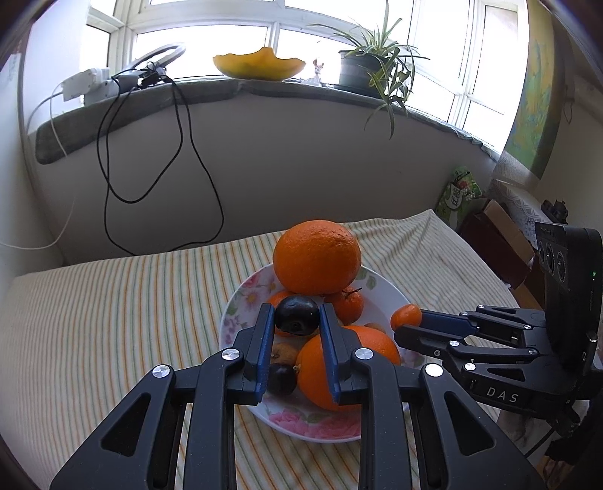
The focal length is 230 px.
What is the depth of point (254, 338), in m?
0.089
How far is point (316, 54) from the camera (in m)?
0.860
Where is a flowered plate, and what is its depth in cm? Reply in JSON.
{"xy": [294, 415], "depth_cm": 13.0}
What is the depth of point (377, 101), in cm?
40.9
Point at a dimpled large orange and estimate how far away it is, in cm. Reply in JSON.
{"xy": [317, 257], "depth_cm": 16.3}
